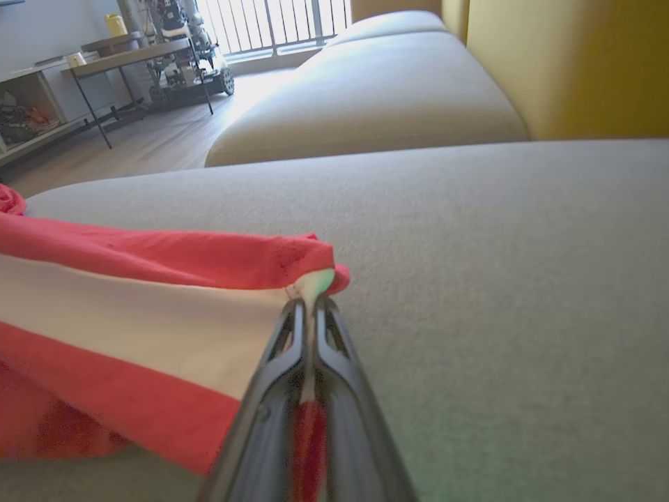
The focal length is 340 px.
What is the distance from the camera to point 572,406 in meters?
0.140

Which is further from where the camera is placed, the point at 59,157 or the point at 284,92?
the point at 59,157

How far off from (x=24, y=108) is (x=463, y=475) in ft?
9.871

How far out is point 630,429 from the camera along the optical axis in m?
0.131

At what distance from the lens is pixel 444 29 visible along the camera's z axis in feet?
5.090

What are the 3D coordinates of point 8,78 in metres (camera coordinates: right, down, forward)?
(-1.899, -1.018, 1.860)

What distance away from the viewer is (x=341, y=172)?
13.57 inches

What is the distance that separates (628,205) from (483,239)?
0.106 metres

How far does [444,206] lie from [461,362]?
0.136 meters

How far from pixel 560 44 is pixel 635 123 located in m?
0.146

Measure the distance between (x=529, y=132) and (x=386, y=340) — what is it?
56.2 cm

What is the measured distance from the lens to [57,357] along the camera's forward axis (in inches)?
4.54

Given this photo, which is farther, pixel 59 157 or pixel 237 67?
pixel 237 67

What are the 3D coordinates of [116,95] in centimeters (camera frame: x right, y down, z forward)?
(-170.8, -122.4, 262.4)

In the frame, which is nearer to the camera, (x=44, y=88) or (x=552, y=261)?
(x=552, y=261)

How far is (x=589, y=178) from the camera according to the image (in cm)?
27.9

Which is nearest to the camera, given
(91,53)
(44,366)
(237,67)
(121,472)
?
(44,366)

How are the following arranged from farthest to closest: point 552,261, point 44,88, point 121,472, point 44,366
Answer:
1. point 44,88
2. point 552,261
3. point 121,472
4. point 44,366

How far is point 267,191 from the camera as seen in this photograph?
333 mm

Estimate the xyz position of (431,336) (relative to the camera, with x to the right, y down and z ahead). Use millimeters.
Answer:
(48, 43, 172)

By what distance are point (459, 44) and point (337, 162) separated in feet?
3.336

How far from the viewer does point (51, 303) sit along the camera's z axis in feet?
0.416

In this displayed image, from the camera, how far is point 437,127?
0.573 metres
